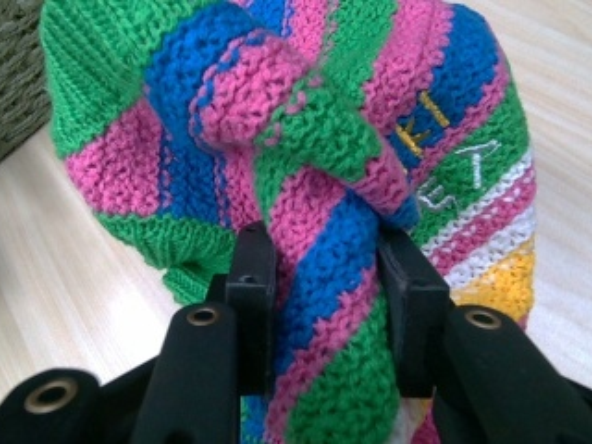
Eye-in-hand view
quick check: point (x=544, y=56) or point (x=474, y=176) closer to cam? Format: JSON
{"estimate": "point (x=474, y=176)"}

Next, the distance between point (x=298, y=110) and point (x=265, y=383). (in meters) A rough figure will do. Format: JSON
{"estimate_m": 0.05}

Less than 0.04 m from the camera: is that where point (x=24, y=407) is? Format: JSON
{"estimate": false}

